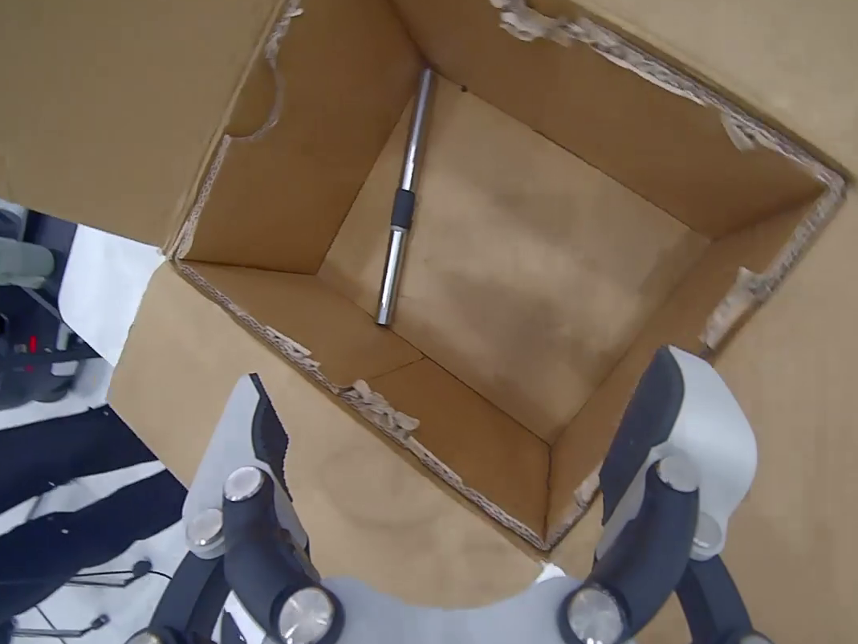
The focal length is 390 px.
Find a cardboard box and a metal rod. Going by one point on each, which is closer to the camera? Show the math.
Cardboard box: pixel (668, 104), depth ≈ 18.6 cm
Metal rod: pixel (404, 204), depth ≈ 35.2 cm
Compare the depths: 18.6 < 35.2
Answer: cardboard box
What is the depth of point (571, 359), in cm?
34.7
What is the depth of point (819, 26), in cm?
14.0
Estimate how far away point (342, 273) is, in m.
0.393
